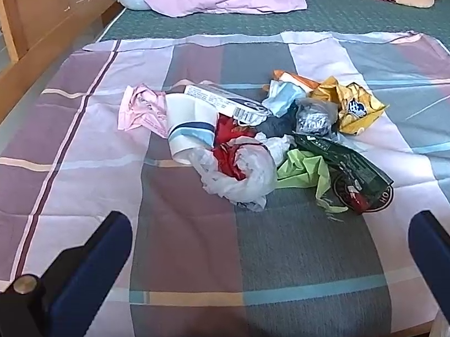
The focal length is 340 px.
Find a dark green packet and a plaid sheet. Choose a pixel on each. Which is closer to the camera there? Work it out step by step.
Dark green packet: at (357, 169), depth ≈ 40.2 cm
Plaid sheet: at (293, 276), depth ≈ 32.6 cm
Comparison: 32.6 < 40.2
Answer: plaid sheet
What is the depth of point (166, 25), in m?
0.89
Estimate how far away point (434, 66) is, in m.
0.71
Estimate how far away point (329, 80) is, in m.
0.56
